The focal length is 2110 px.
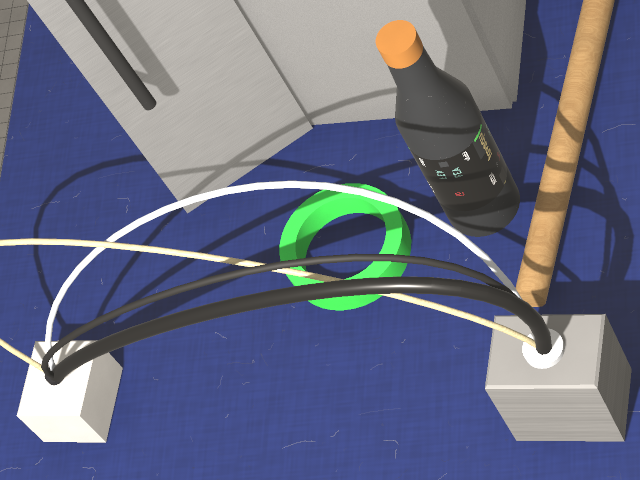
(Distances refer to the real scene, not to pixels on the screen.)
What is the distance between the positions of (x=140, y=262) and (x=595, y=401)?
17.89 inches

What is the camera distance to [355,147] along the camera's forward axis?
1.74 m

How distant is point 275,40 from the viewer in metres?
1.67

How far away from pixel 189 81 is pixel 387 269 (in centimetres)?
21.4

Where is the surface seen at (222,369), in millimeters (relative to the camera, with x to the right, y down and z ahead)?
(-78, 103, 1674)

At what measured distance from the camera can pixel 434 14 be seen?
5.275ft

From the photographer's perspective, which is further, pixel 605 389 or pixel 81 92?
pixel 81 92

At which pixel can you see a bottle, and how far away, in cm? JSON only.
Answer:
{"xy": [448, 136], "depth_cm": 154.1}

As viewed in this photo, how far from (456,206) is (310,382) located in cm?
17.8

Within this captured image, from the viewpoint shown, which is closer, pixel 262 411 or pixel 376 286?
pixel 376 286

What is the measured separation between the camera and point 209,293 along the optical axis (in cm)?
171.6

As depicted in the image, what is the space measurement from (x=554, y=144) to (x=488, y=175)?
3.06 inches

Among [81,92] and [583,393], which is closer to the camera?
[583,393]

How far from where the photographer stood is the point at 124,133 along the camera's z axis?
6.013ft

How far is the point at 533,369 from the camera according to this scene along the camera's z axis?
58.07 inches

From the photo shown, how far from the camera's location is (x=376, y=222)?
1696 mm

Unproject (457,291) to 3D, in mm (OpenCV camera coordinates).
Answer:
(90, 34, 1372)

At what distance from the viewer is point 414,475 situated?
5.147 feet
